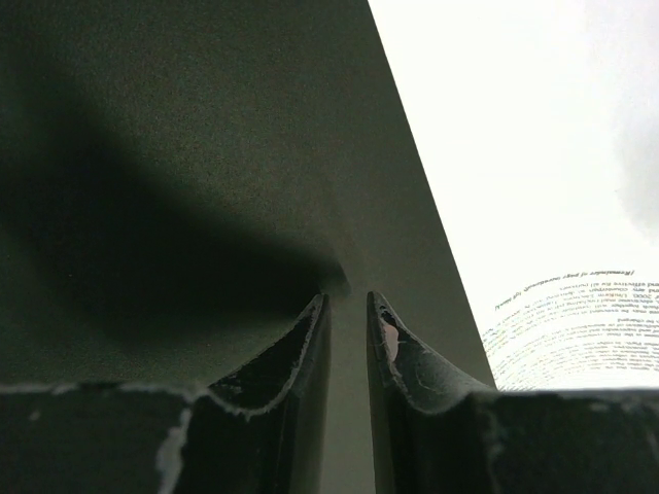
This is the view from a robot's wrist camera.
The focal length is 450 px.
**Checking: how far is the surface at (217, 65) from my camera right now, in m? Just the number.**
0.109

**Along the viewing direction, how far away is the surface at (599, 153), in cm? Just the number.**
18.7

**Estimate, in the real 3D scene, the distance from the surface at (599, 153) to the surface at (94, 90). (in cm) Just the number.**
19.1

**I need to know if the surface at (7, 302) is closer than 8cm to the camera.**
No.

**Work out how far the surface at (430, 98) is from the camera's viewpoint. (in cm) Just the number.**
14.8

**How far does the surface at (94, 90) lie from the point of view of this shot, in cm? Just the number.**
9.7

